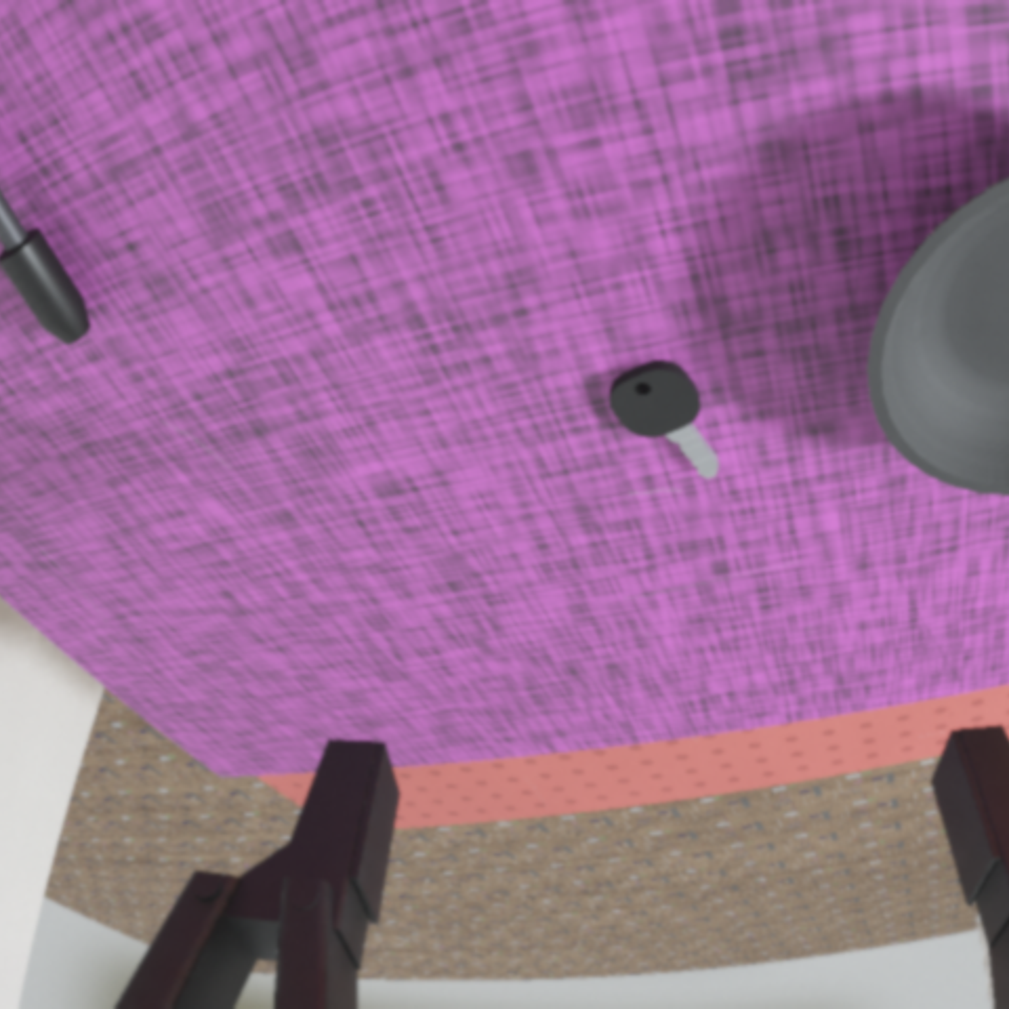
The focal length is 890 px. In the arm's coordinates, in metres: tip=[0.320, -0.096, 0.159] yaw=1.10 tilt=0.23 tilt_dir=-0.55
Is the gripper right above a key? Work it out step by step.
Key: at (663, 408)
Going straight down, the gripper lands at: (657, 390)
Offset right in the image: about 0.002 m
Offset up in the image: about -0.006 m
Image right, in the arm's axes = (cos(yaw), sin(yaw)) = (cos(1.10), sin(1.10)) = (0.454, 0.891)
Image up, in the arm's axes = (-sin(yaw), cos(yaw)) = (-0.891, 0.454)
Move = offset right * image right + offset up * image up = 0.002 * (0.454, 0.891) + (-0.006) * (-0.891, 0.454) = (0.006, -0.001) m
New position = tip + move = (0.320, -0.096) + (0.006, -0.001) = (0.326, -0.097) m
Distance to move = sqrt(0.006^2 + (-0.001)^2) = 0.006 m
Lined up (within 0.02 m)? 0.006 < 0.02, so yes
